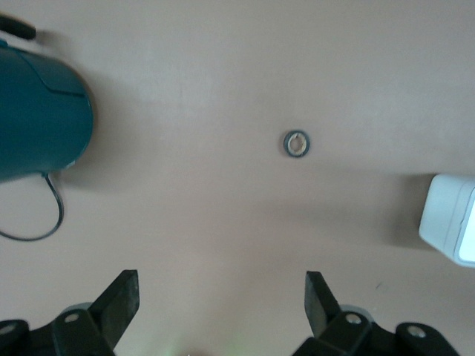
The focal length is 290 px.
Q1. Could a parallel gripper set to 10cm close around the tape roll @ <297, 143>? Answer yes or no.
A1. yes

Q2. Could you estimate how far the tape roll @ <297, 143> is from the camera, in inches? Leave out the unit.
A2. 22.7

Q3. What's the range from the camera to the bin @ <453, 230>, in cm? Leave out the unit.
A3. 49.9

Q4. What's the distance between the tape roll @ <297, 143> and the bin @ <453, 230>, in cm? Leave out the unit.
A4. 31.5

